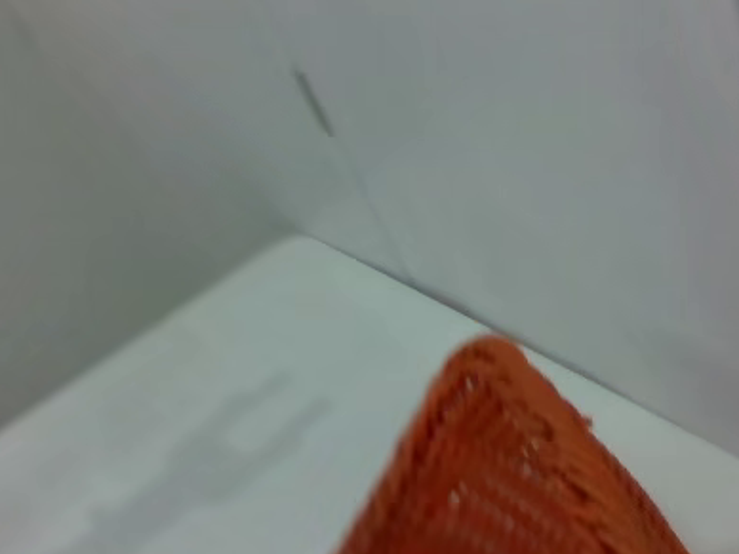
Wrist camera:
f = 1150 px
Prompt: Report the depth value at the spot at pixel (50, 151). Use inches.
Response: Close to 49.7 in.

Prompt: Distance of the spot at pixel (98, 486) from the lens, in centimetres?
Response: About 75.3 cm.

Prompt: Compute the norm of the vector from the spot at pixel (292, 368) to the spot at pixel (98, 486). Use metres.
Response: They're about 0.144 m apart.

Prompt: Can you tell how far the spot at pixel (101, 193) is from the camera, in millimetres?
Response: The camera is 1301 mm from the spot at pixel (101, 193).

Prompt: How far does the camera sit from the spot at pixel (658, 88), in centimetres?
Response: 39.8 cm or so.

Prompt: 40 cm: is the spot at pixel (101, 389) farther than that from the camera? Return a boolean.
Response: true

